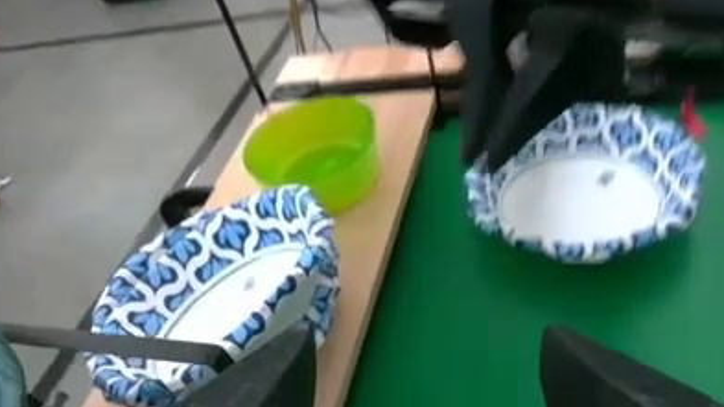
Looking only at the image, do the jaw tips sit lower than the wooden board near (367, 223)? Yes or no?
Yes.
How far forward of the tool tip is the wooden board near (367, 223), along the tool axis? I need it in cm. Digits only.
37.7
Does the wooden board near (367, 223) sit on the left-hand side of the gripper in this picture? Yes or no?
Yes.
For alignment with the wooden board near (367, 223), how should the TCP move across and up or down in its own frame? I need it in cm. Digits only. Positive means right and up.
(-1.8, -9.7)
